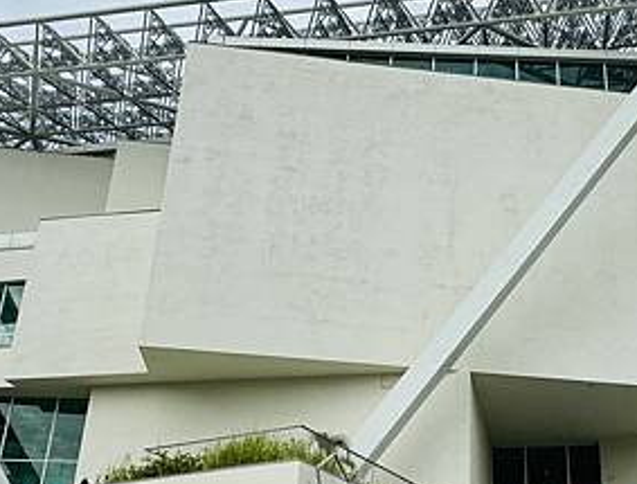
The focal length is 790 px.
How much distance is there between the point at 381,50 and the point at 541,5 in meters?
5.76

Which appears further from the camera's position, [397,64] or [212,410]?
[397,64]

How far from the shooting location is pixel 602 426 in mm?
22321

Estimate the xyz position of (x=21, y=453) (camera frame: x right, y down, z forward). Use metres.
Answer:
(-8.12, 5.89, 22.33)

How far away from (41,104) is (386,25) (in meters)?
13.3

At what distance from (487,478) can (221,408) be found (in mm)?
8481

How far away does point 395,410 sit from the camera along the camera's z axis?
16804 millimetres

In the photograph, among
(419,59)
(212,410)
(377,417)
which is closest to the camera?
(377,417)

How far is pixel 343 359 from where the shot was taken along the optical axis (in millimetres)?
19051

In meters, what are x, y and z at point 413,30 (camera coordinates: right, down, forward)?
(3.27, -7.00, 27.51)

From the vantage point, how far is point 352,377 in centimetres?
1965

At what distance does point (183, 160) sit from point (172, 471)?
442 inches

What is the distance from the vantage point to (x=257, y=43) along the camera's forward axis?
26.6 m

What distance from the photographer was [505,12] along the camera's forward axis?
26.8m

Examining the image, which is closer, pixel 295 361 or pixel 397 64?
pixel 295 361

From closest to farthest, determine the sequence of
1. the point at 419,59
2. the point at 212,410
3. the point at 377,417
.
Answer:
the point at 377,417 < the point at 212,410 < the point at 419,59

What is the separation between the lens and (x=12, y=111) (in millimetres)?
32092

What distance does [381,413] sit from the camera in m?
16.8

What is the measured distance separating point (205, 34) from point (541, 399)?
1662 cm

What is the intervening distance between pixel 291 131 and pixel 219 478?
1279 centimetres

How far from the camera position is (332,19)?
27841mm

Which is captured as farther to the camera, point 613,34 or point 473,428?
point 613,34

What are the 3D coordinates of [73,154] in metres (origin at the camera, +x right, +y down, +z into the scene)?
(-9.65, -3.34, 33.77)
